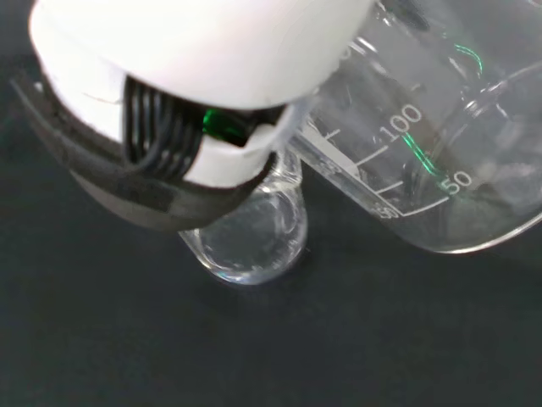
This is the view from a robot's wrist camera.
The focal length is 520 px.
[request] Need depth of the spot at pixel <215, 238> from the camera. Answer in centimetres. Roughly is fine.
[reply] It's roughly 29cm from the lens.
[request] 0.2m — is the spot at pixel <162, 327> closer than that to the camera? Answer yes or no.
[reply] No
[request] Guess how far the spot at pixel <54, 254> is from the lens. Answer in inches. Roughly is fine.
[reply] Estimated at 12in.
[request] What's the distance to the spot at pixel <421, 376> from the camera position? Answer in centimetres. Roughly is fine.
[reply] Maybe 24cm.
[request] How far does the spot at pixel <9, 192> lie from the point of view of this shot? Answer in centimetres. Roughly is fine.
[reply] About 33cm from the camera.
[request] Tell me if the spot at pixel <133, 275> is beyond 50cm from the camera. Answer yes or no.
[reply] No
